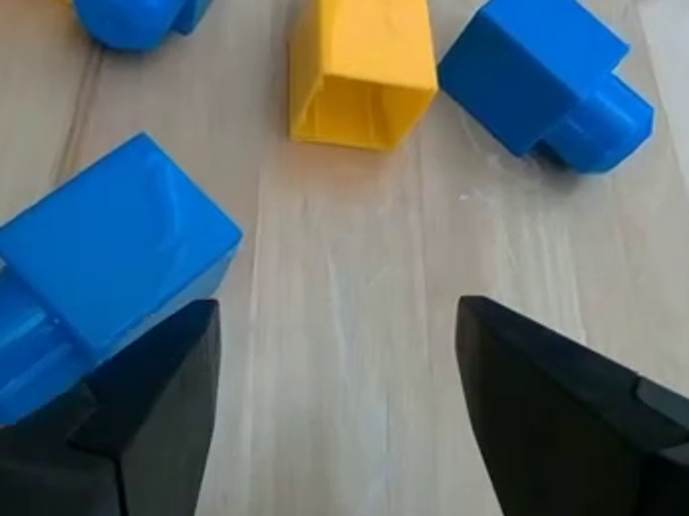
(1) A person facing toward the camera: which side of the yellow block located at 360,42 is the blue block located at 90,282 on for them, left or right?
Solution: Right
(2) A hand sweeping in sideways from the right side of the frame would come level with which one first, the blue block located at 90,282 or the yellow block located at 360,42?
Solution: The yellow block
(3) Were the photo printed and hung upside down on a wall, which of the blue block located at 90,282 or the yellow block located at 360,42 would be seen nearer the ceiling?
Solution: The blue block
